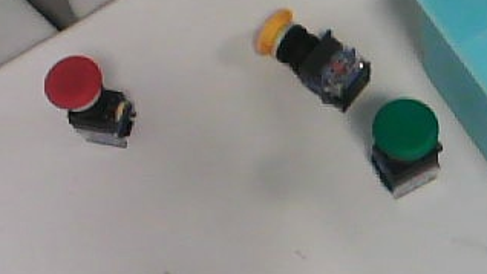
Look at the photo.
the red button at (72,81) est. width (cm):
3.7
